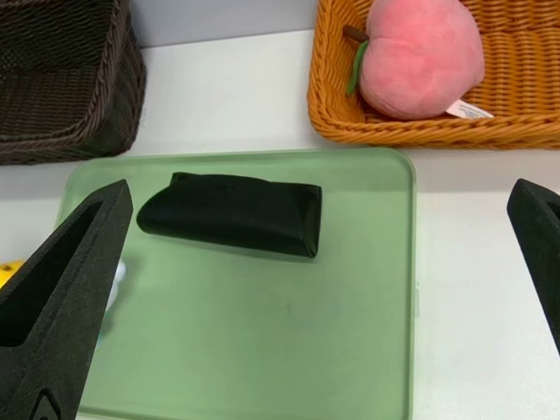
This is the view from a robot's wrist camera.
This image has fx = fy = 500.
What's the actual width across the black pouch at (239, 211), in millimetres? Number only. 65
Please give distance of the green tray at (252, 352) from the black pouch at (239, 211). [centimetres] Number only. 12.6
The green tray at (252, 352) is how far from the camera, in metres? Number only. 0.438
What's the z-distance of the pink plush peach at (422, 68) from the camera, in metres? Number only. 0.402
